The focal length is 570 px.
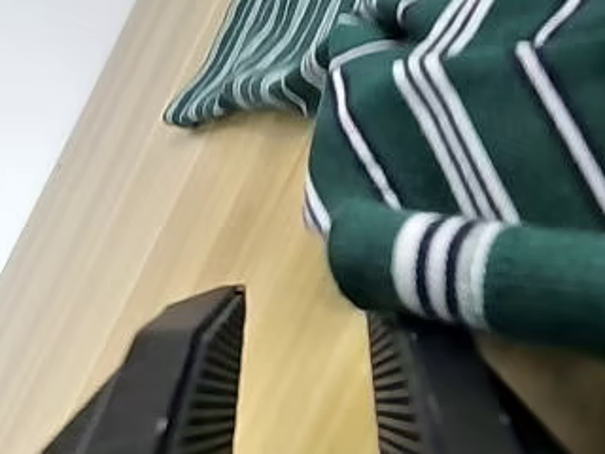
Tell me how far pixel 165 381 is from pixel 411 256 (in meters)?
0.034

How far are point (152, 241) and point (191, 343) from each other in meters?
0.221

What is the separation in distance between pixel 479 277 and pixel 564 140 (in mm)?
34

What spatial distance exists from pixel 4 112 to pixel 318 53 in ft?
1.846

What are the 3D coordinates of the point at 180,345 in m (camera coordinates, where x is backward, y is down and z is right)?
(-0.072, 0.015, -0.016)

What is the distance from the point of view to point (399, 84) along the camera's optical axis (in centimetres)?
11.3

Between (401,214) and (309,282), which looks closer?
(401,214)

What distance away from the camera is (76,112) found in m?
0.653

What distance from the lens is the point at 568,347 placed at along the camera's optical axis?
0.066m

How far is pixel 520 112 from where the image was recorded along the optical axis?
0.094 m

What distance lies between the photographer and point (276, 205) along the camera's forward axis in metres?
0.195

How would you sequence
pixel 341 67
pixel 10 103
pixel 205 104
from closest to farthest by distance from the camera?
pixel 341 67, pixel 205 104, pixel 10 103

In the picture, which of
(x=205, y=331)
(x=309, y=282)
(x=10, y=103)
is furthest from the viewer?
(x=10, y=103)

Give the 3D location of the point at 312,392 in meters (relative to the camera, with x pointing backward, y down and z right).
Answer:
(-0.139, 0.040, 0.002)

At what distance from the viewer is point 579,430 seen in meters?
0.091

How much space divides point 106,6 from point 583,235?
0.699 m

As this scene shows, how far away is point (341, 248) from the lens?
81mm

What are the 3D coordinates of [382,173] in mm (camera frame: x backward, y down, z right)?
(-111, -10, 16)

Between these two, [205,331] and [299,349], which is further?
[299,349]

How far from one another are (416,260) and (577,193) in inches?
1.24

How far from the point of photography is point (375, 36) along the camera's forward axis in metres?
0.148

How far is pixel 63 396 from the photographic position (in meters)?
0.297

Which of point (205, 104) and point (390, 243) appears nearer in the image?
point (390, 243)
